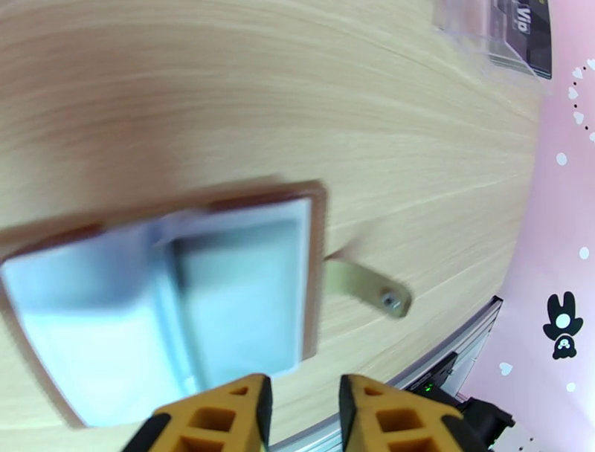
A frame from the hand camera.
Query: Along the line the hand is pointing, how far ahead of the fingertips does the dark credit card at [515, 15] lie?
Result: Approx. 5.9 inches
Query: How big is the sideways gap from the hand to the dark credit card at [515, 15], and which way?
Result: Right 6.6 inches
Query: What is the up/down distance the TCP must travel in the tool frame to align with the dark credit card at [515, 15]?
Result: Up 6.6 inches
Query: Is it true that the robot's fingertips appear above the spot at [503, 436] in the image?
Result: Yes
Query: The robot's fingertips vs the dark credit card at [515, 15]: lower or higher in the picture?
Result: Lower
